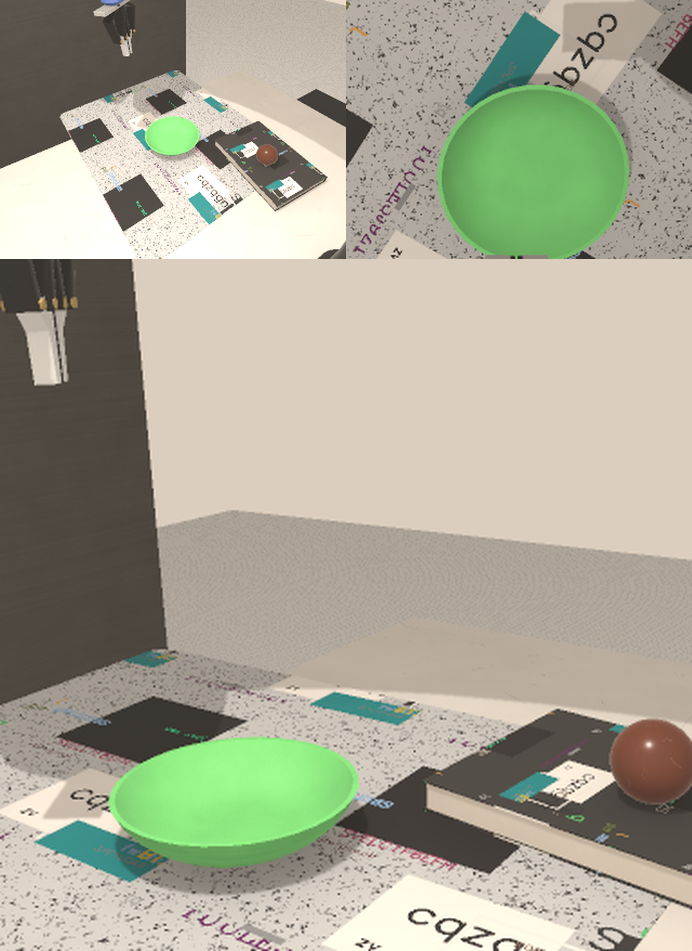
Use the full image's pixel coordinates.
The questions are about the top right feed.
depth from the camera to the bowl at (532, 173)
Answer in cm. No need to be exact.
Somewhere near 37 cm.
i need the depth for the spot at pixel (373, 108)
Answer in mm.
348 mm.
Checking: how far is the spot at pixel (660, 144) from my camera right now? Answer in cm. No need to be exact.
About 38 cm from the camera.
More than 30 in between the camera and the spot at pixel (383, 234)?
no
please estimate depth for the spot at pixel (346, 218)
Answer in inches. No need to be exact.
That's 15 in.
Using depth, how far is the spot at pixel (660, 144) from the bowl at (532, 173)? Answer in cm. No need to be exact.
roughly 9 cm
